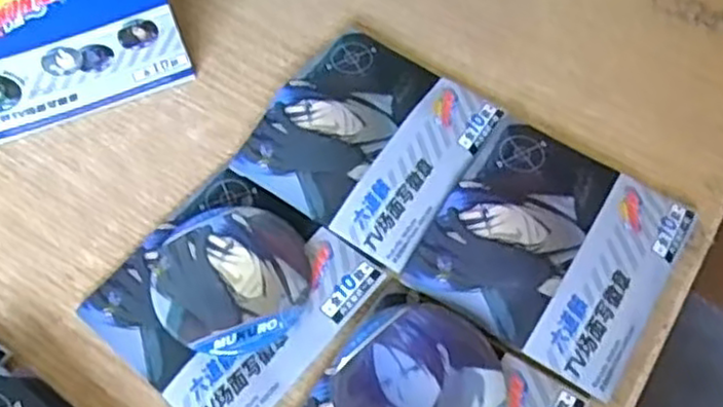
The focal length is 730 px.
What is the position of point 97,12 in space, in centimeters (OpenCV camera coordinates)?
(-9.8, -7.0, 27.1)

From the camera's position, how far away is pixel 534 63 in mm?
322

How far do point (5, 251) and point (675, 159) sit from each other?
269 millimetres

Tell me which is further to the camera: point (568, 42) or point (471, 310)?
point (568, 42)

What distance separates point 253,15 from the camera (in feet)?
1.119

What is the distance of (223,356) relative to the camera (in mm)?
258

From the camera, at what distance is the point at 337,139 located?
293 millimetres

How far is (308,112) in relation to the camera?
0.977ft

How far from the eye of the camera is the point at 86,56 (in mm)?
286

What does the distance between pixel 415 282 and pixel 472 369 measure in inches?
1.56

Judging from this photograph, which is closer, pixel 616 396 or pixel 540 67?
pixel 616 396

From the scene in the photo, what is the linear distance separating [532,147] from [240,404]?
0.146m

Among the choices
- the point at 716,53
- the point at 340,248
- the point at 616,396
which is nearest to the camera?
the point at 616,396

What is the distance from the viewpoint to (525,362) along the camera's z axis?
0.256 metres

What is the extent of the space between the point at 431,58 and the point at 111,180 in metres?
0.146

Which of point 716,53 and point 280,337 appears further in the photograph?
point 716,53

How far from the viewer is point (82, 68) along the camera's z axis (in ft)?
0.953

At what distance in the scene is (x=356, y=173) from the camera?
286 mm

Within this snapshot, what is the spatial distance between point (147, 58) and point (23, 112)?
5.5cm

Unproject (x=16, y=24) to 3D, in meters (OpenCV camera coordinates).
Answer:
(-0.122, -0.063, 0.260)

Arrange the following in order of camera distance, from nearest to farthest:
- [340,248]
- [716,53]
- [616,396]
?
[616,396]
[340,248]
[716,53]

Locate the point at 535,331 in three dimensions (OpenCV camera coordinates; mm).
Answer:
(61, 45, 258)

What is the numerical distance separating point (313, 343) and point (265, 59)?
5.35 inches
